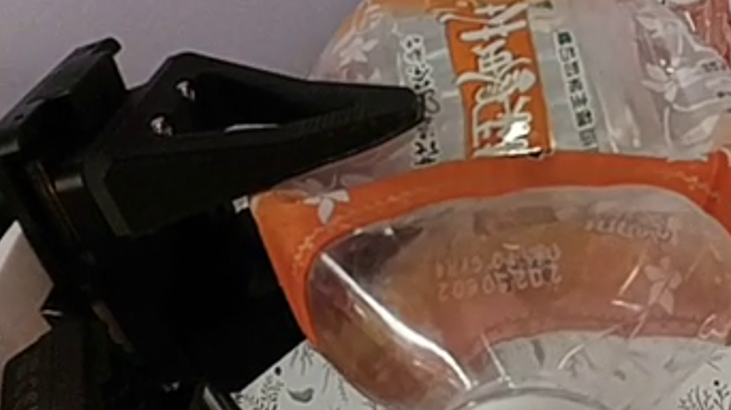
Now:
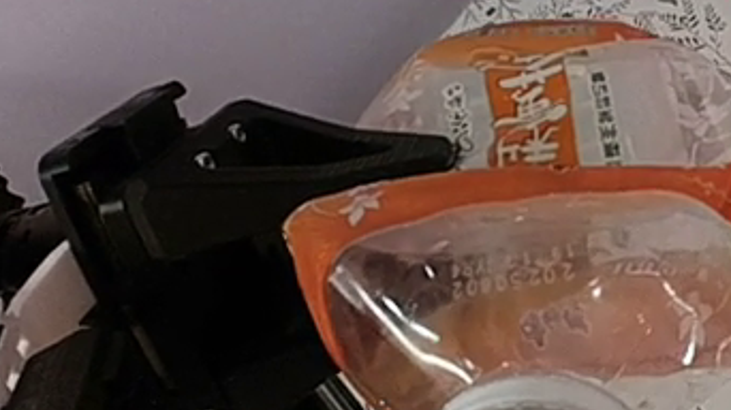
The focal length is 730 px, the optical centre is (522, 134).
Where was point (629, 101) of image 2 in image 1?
moved
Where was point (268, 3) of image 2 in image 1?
[199, 28]
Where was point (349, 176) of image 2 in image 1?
moved
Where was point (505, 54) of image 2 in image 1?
moved
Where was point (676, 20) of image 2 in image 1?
hidden
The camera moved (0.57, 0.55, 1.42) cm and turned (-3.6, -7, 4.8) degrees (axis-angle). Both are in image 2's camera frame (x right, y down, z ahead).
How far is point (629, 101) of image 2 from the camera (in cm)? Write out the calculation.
Match in image 1: it moved, so can't triangulate
Depth ≈ 16.7 cm
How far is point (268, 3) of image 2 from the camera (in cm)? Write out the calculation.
Match in image 1: (199, 28)
Lens distortion: too large to triangulate
Depth ≈ 69.6 cm
